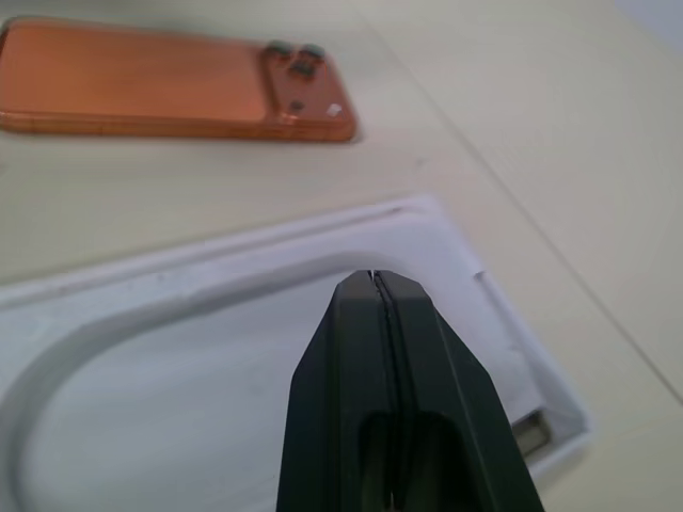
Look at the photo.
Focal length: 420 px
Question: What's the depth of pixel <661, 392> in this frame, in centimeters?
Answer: 18.2 centimeters

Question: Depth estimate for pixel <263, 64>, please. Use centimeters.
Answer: 23.6 centimeters

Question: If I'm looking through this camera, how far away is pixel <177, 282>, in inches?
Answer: 5.6 inches

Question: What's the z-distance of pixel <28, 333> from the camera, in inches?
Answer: 5.0 inches

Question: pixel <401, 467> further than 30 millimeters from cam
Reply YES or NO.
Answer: YES

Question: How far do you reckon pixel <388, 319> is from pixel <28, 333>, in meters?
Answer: 0.116 meters

